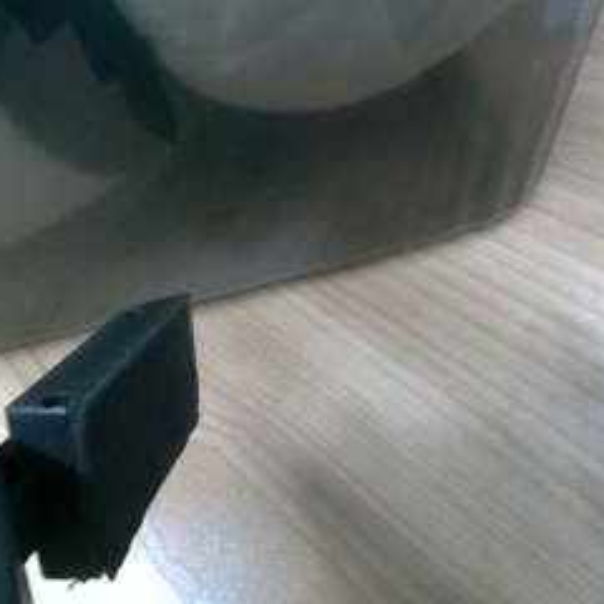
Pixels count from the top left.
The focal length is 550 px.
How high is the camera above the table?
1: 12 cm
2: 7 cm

1

